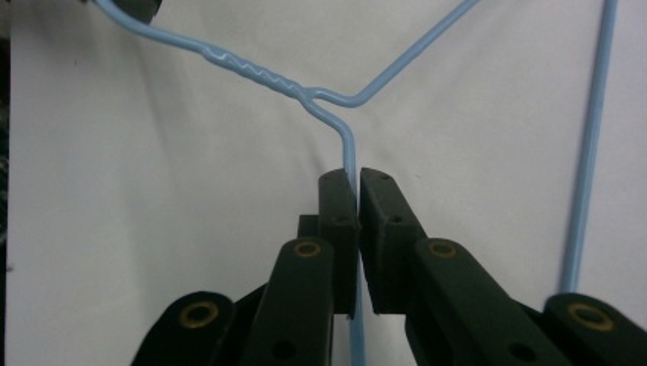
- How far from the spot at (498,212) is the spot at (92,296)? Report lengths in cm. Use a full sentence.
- The distance of the spot at (92,296) from the spot at (498,212) is about 17.6 cm.
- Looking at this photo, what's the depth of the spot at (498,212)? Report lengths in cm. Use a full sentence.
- The spot at (498,212) lies at roughly 13.6 cm from the camera.
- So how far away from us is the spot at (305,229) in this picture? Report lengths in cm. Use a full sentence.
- The spot at (305,229) appears at a camera distance of 8.6 cm.
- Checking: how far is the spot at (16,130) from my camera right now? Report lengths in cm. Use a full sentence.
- The camera's distance to the spot at (16,130) comes out to 17.3 cm.
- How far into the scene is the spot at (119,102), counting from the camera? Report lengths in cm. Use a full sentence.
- The estimated depth of the spot at (119,102) from the camera is 17.2 cm.
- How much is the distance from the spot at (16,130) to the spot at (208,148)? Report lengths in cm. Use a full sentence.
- From the spot at (16,130) to the spot at (208,148) it is 10.8 cm.
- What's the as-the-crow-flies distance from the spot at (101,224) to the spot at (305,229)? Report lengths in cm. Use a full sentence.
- distance from the spot at (101,224) to the spot at (305,229) is roughly 11.8 cm
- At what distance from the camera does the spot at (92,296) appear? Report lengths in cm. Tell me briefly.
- The depth of the spot at (92,296) is 14.2 cm.
